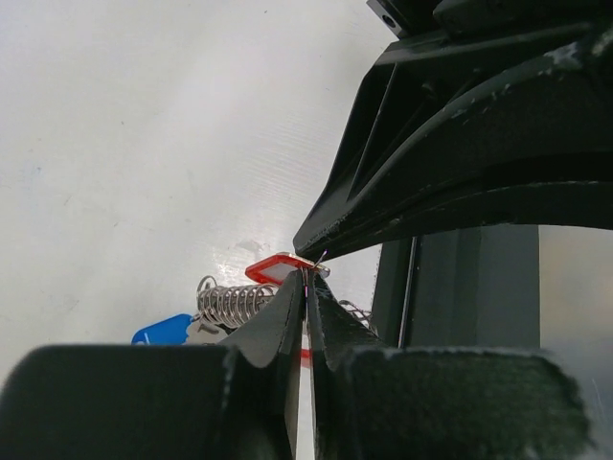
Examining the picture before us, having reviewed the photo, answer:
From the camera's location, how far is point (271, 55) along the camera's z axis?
40.3 centimetres

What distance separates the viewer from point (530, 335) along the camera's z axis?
350 mm

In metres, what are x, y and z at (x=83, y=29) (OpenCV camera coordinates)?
(-0.219, -0.201, 0.361)

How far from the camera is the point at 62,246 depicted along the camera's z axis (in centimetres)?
28.7

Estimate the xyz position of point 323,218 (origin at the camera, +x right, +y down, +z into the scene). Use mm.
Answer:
(6, -7, 148)

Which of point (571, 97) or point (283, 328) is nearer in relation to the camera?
point (571, 97)

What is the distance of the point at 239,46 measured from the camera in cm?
39.7

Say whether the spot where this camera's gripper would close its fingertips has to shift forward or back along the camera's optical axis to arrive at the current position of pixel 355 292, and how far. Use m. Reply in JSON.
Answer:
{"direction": "forward", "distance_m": 0.180}

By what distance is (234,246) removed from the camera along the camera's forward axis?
12.55 inches

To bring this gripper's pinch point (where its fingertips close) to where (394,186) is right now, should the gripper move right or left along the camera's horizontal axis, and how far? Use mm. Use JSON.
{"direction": "right", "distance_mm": 27}

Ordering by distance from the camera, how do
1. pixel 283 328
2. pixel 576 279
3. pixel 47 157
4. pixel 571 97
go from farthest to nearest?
pixel 576 279
pixel 47 157
pixel 283 328
pixel 571 97

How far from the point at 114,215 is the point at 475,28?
29.4 cm

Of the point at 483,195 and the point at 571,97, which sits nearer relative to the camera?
the point at 571,97

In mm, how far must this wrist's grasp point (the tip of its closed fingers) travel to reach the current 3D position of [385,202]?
48

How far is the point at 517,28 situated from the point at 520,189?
3.7cm

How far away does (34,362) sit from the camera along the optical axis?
0.03m

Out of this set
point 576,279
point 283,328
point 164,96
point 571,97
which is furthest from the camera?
point 576,279

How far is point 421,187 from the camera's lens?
0.11 metres

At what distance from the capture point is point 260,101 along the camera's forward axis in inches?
14.90

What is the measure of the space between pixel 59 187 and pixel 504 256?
410mm

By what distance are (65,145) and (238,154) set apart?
5.70 inches

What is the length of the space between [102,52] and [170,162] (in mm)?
136

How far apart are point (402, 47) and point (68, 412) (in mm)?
137

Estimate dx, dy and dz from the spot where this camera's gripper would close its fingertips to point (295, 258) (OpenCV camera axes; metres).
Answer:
(-0.004, -0.008, 0.006)

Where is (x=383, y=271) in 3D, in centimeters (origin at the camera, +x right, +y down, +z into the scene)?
(6.9, 3.3, 34.7)

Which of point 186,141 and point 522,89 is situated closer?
point 522,89

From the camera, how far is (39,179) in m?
0.30
